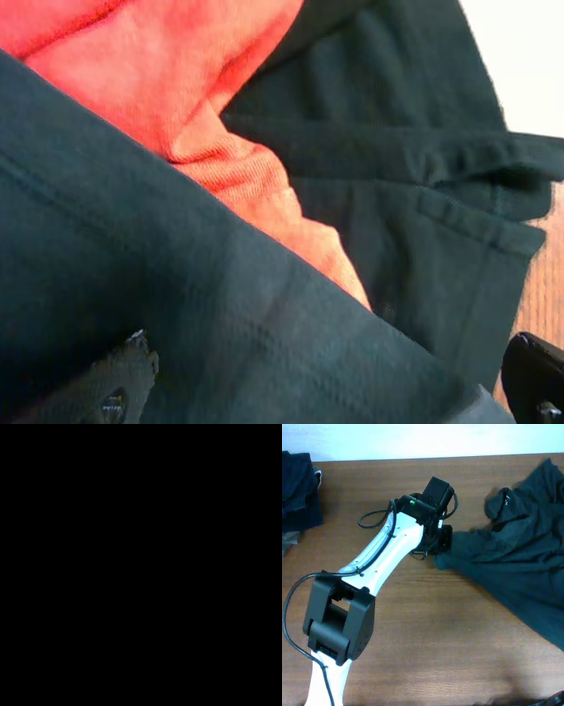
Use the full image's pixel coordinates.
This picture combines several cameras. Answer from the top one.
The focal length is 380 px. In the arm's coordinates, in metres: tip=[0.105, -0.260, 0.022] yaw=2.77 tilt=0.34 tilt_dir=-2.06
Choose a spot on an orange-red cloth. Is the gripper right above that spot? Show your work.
Orange-red cloth: pixel (192, 71)
Spot straight below the gripper: (326, 343)
Gap right in the picture ≈ -0.035 m
Gap up in the picture ≈ 0.070 m
Picture right, in the arm's axes = (cos(yaw), sin(yaw)) = (cos(2.77), sin(2.77)) = (-0.932, 0.363)
Picture up, in the arm's axes = (-sin(yaw), cos(yaw)) = (-0.363, -0.932)
Move = gap right × picture right + gap up × picture up = -0.035 × (-0.932, 0.363) + 0.070 × (-0.363, -0.932) = (0.007, -0.078) m
New position = tip + move = (0.105, -0.260) + (0.007, -0.078) = (0.112, -0.338) m
Length of the move = √(0.007² + (-0.078)²) = 0.078 m
Lined up (within 0.02 m)? 0.078 ≥ 0.02, so no
